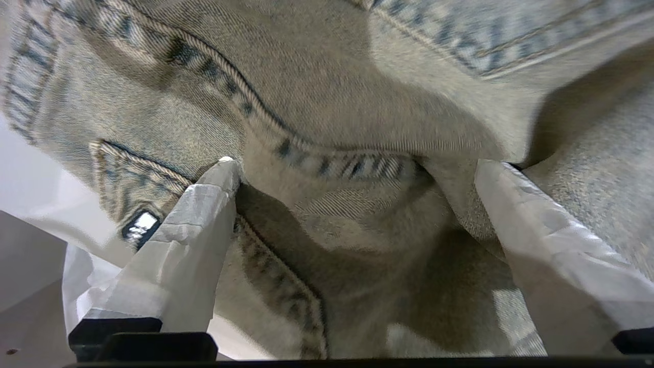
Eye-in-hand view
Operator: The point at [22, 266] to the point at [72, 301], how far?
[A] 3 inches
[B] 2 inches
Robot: [A]
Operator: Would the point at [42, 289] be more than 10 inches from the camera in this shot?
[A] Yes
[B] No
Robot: [A]
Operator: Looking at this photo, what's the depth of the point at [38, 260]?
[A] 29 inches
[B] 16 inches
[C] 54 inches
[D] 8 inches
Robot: [B]
